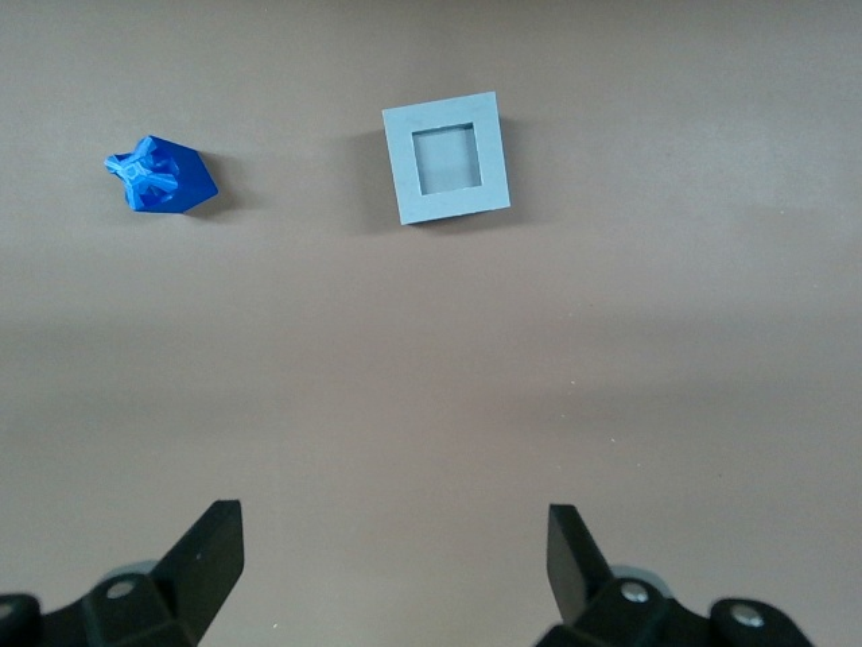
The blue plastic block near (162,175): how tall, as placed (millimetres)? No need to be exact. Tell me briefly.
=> It's 90 millimeters tall.
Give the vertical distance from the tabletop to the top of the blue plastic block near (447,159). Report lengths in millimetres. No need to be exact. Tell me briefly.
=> It reaches 82 millimeters.
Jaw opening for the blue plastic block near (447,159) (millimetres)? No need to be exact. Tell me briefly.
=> About 88 millimeters, judging by the image.
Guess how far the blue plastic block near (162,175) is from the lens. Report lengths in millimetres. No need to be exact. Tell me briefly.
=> It's about 407 millimeters away.
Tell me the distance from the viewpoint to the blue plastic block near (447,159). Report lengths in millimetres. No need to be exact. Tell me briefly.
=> Depth: 417 millimeters.
